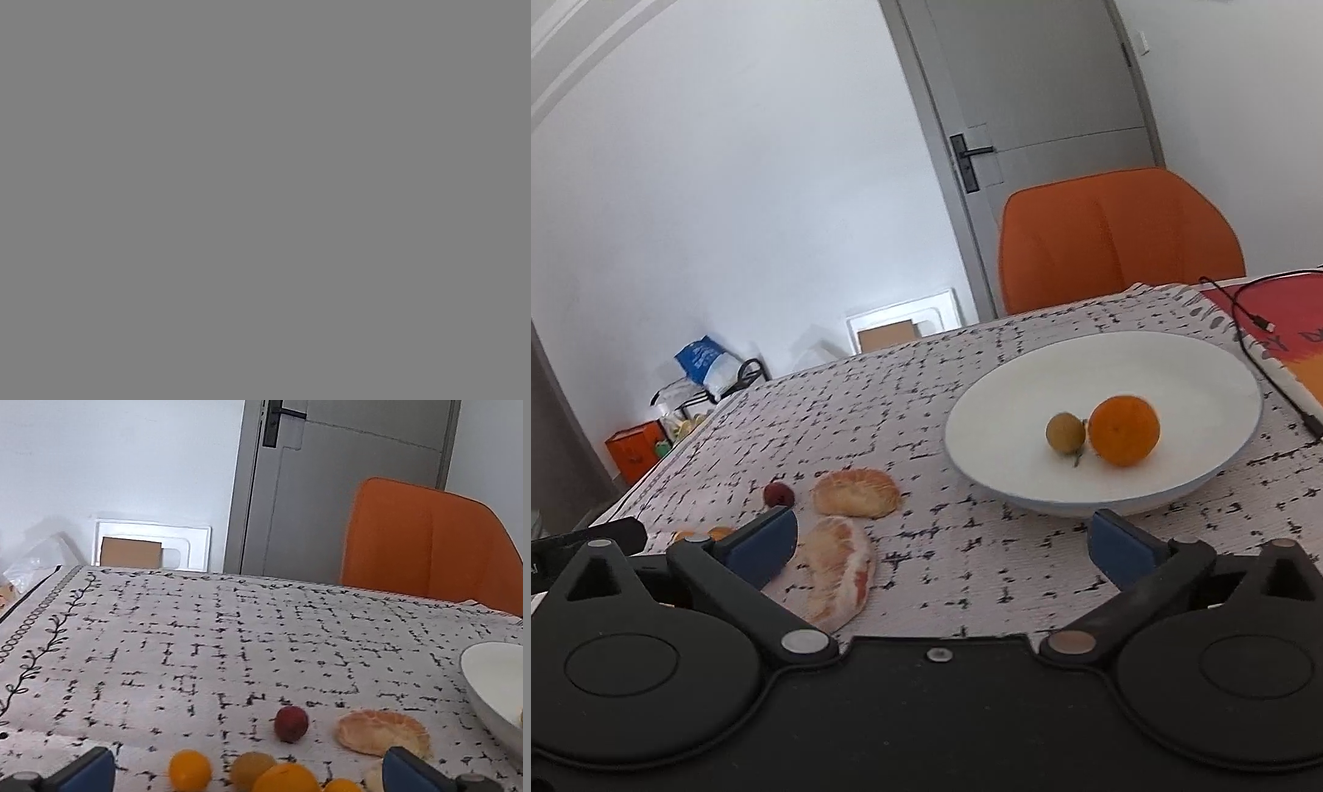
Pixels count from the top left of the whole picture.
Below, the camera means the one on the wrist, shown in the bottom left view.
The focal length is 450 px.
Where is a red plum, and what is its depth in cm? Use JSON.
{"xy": [290, 722], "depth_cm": 29.3}
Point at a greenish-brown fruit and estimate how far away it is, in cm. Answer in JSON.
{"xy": [253, 771], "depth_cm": 24.1}
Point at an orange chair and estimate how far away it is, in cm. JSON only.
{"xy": [434, 545], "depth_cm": 90.2}
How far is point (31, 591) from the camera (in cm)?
47.0
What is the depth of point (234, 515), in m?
1.752
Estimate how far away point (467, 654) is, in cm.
37.9
